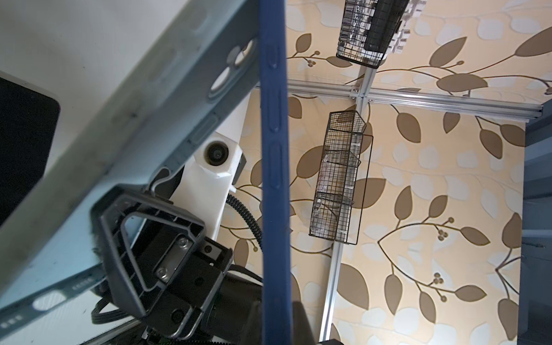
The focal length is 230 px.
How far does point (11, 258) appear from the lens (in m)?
0.07

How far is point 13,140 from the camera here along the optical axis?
0.815 ft

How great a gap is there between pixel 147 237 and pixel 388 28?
0.44m

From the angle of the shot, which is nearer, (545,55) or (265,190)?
(265,190)

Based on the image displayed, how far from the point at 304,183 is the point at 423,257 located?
44.0cm

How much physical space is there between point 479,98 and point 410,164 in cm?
28.9

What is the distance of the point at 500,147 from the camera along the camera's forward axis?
0.74 meters

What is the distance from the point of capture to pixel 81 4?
0.30 meters

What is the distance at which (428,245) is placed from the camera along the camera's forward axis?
713 mm

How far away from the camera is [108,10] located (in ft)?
1.10

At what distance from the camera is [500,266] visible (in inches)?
26.22

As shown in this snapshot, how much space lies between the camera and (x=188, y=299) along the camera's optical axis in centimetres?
15.4

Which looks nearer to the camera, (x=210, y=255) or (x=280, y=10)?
(x=280, y=10)

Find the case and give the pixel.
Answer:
[110,157]

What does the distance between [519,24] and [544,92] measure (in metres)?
0.30

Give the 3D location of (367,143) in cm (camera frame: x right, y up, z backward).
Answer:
(32.6, 9.3, -81.7)

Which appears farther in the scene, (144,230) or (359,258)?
(359,258)

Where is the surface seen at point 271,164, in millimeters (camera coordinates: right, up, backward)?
(-1, 2, -62)
